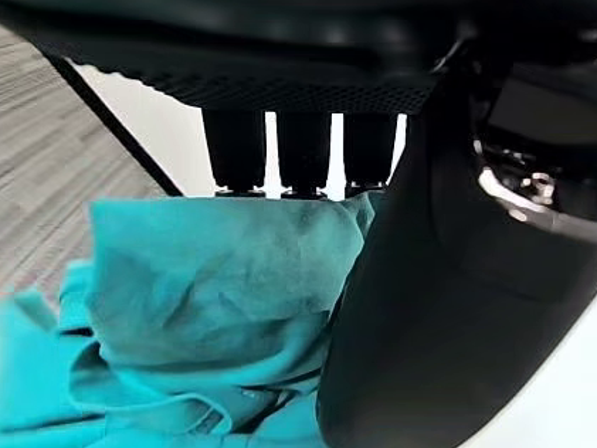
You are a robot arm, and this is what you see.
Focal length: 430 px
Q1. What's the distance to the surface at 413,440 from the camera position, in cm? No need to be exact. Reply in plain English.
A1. Looking through the camera, the surface at 413,440 is about 9 cm away.

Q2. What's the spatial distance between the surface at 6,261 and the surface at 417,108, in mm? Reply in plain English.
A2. In the real scene, the surface at 6,261 and the surface at 417,108 are separated by 925 mm, point to point.

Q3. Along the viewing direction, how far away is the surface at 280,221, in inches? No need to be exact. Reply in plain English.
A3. Looking through the camera, the surface at 280,221 is about 5 in away.

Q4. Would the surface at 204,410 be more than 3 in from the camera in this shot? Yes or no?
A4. yes

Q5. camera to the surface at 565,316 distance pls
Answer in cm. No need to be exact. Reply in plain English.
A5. The estimated depth of the surface at 565,316 from the camera is 6 cm.

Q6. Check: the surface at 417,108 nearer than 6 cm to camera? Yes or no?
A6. no

